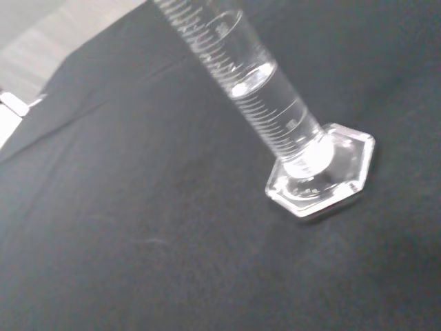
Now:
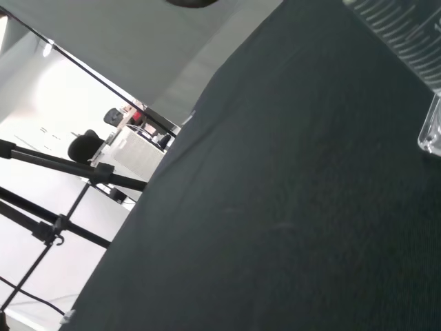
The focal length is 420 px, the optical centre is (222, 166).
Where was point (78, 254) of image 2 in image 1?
out of view
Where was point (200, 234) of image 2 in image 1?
[66, 238]
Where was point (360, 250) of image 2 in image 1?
[221, 270]
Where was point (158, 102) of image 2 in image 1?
out of view
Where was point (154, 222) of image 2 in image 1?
[2, 216]
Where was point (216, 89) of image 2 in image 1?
[73, 75]
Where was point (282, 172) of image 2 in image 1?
[154, 188]
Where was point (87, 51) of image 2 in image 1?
out of view
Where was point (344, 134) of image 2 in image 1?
[210, 165]
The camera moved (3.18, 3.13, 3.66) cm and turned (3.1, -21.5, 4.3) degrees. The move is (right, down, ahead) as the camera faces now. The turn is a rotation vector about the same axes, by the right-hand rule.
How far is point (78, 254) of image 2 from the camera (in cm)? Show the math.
In image 1: out of view, so can't triangulate
Depth by eye ≈ 222.3 cm
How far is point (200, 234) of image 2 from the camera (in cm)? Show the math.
In image 1: (66, 238)
Lens distortion: small
Without the rotation = (66, 238) rotated by (-3.1, 21.5, -4.3) degrees = (236, 262)
Parallax in x = 236 - 200 = 36 px
Pixels from centre = 236 - 222 = 14 px
Depth = (focal length · move right - pixels from centre · move ahead) / parallax = (420 · 3.18 - 14 · 3.66) / 36 = (1335.6 - 51.24) / 36 = 1284.36 / 36 = 35.7 cm
